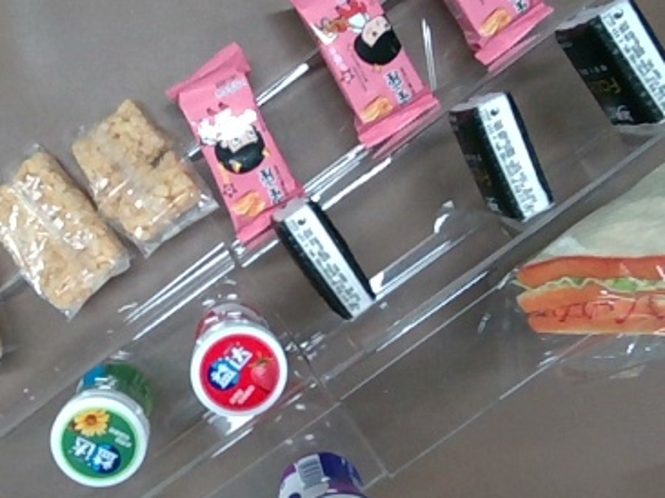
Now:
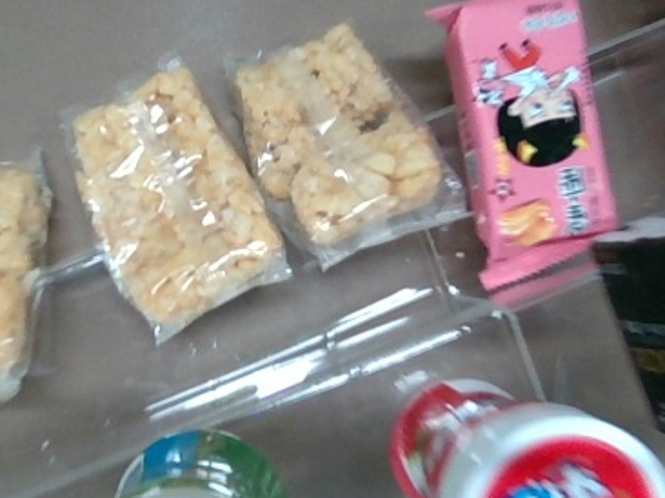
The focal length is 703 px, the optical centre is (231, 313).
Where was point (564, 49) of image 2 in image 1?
[243, 103]
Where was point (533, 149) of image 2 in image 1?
[239, 164]
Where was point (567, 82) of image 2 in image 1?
[250, 121]
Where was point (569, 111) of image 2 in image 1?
[254, 137]
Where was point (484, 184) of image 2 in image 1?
[219, 189]
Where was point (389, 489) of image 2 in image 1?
hidden
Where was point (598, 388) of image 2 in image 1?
hidden
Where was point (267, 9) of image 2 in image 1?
[82, 95]
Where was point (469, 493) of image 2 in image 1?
[194, 369]
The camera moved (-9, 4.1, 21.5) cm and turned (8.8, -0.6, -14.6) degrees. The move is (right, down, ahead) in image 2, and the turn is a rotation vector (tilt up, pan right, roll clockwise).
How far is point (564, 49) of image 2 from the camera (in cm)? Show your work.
In image 1: (243, 103)
Lens distortion: small
With the camera's turn undone = (243, 103) rotated by (-8.8, 0.6, 14.6) degrees = (287, 225)
Parallax in x = 287 − 564 = -277 px
Pixels from centre = 287 − 231 = 56 px
Depth = (focal length × move right − pixels from centre × move ahead) ÷ parallax = (703 × (-9) − 56 × 21.5) ÷ (-277) = (-6327 − 1204) ÷ (-277) = -7531 ÷ (-277) = 27.2 cm
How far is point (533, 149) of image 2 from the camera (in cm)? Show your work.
In image 1: (239, 164)
Lens distortion: small
With the camera's turn undone = (239, 164) rotated by (-8.8, 0.6, 14.6) degrees = (269, 281)
Parallax in x = 269 − 533 = -264 px
Pixels from centre = 269 − 231 = 38 px
Depth = (focal length × move right − pixels from centre × move ahead) ÷ parallax = (703 × (-9) − 38 × 21.5) ÷ (-264) = (-6327 − 817) ÷ (-264) = -7144 ÷ (-264) = 27.1 cm
